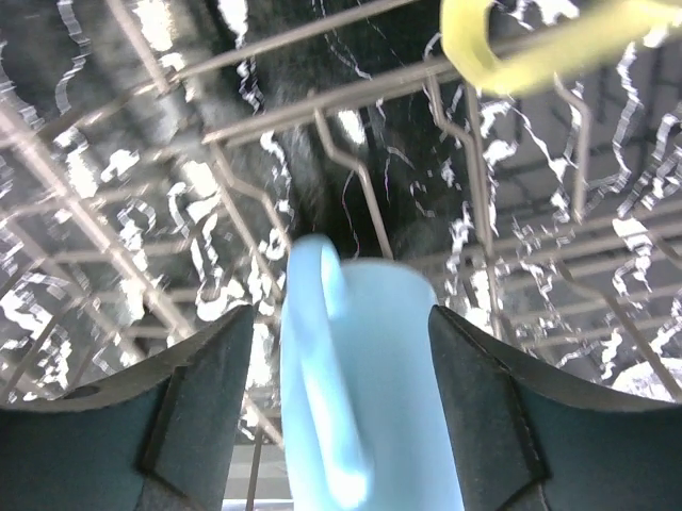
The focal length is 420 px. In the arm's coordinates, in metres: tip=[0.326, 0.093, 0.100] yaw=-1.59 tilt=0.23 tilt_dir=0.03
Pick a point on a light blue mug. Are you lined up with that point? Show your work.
Light blue mug: at (362, 405)
Going straight down, the gripper lands at: (340, 314)
Error right in the image ≈ 0.008 m
Error up in the image ≈ -0.025 m
Image right, in the arm's axes = (cos(yaw), sin(yaw)) = (cos(-1.59), sin(-1.59)) = (-0.019, -1.000)
Image up, in the arm's axes = (-sin(yaw), cos(yaw)) = (1.000, -0.019)
Move = error right · image right + error up · image up = 0.008 · (-0.019, -1.000) + (-0.025) · (1.000, -0.019) = (-0.025, -0.008) m
Target = tip + move = (0.326, 0.093) + (-0.025, -0.008) = (0.301, 0.085) m
Distance to move = √((-0.025)² + (-0.008)²) = 0.026 m
Lined up (within 0.02 m)? 0.026 ≥ 0.02, so no
